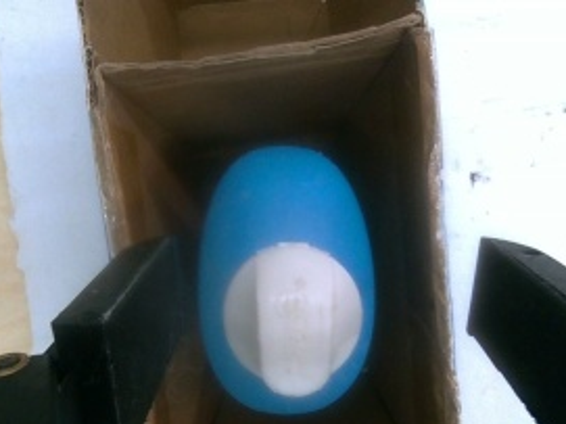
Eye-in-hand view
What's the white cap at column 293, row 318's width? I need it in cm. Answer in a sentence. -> A gripper closing on the white cap at column 293, row 318 needs an opening of about 3.1 centimeters.
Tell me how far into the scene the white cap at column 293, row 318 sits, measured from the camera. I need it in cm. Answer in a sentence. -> From the lens, the white cap at column 293, row 318 is about 9.6 centimeters away.
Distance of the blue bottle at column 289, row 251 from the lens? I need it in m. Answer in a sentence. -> From where the picture was taken, the blue bottle at column 289, row 251 is about 0.104 meters away.
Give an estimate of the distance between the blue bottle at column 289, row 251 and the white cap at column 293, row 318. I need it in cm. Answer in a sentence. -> A string stretched from the blue bottle at column 289, row 251 to the white cap at column 293, row 318 would measure 1.6 centimeters.
